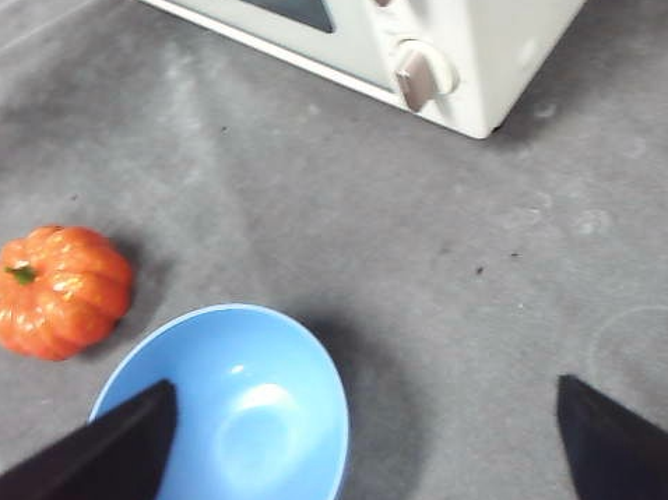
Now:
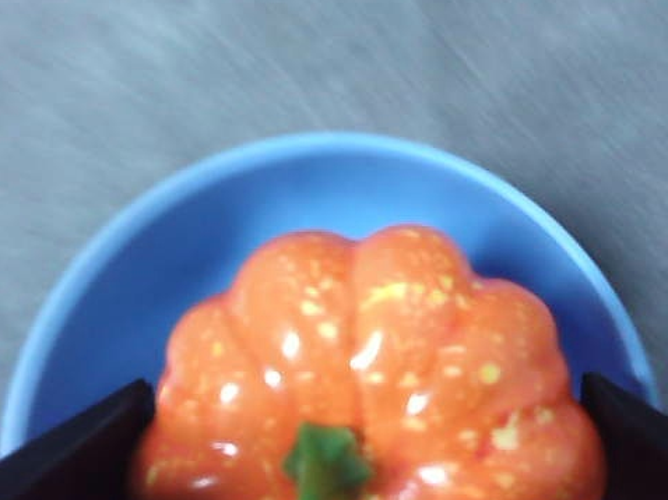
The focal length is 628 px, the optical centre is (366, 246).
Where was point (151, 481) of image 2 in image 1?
moved
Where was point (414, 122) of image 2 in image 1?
[254, 293]
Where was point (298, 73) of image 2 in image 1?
[194, 288]
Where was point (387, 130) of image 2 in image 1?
[242, 301]
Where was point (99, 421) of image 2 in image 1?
on the gripper
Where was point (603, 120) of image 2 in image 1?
[342, 264]
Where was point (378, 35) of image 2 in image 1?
[229, 258]
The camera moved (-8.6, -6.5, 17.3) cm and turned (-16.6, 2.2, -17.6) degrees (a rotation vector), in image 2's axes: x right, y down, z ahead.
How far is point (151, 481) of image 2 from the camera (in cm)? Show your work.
Match in image 1: it moved, so can't triangulate
Estimated depth ≈ 9.6 cm
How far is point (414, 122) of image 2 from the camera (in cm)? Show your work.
Match in image 1: (254, 293)
Lens distortion: small
Corrected for the turn = (254, 293) rotated by (16.6, -2.2, 17.6) degrees = (245, 70)
Parallax in x = 245 − 414 = -169 px
Pixels from centre = 245 − 366 = -121 px
Depth = (focal length × move right − pixels from centre × move ahead) ÷ parallax = (628 × (-8.6) − (-121) × 17.3) ÷ (-169) = (-5400.8 − (-2093.3)) ÷ (-169) = -3307.5 ÷ (-169) = 19.6 cm
